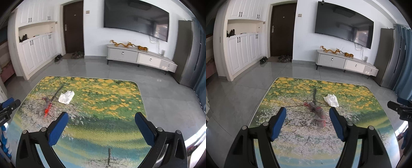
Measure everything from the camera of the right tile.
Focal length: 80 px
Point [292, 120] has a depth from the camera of 0.230 m.
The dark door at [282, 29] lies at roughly 1.944 m from the camera.
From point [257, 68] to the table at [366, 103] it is 2.131 m.
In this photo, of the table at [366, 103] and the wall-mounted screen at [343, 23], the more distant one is the wall-mounted screen.
